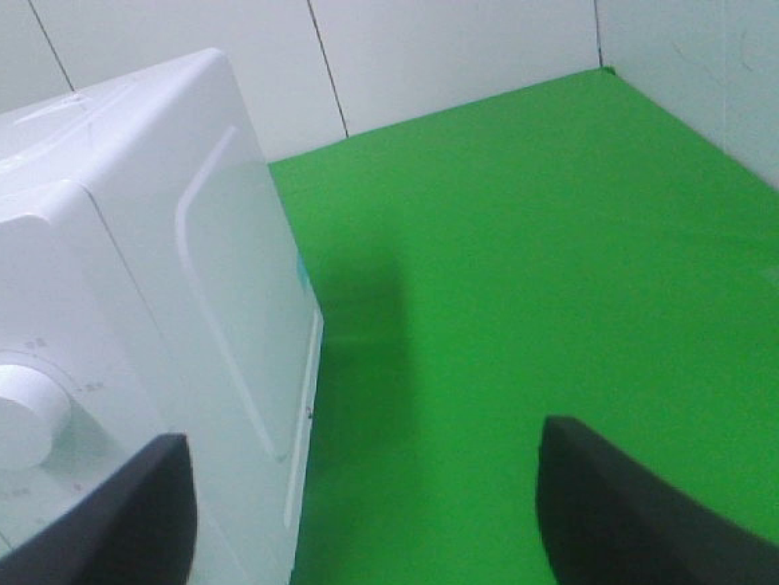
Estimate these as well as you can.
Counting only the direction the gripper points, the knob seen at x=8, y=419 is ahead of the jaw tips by 113 millimeters.
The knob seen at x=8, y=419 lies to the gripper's left.
